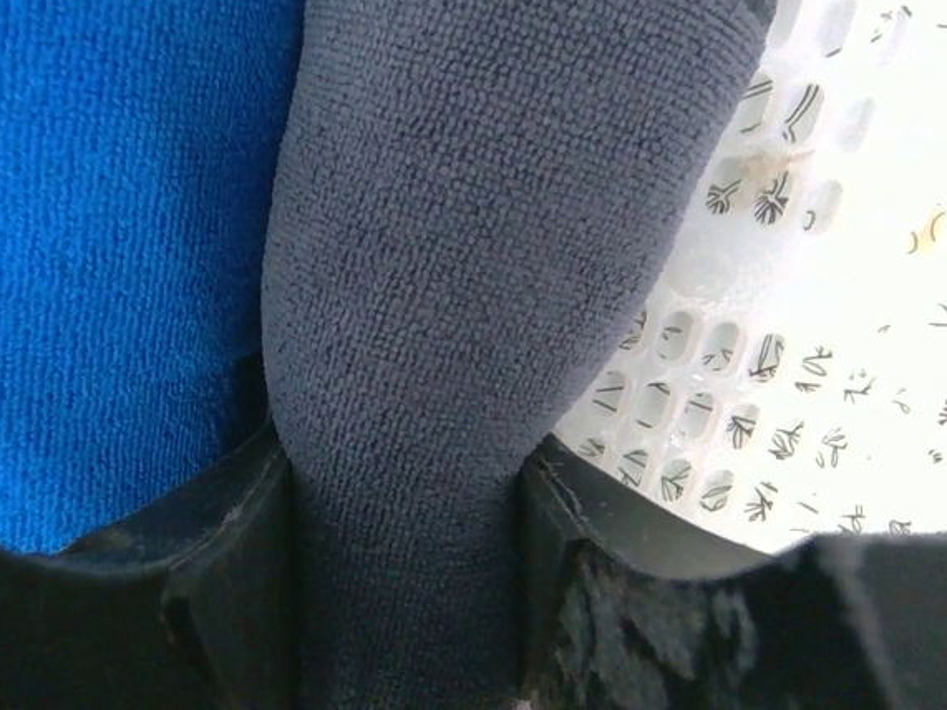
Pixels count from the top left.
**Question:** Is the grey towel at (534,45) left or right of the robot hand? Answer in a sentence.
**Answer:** Relative to my fingers, the grey towel at (534,45) is on my right.

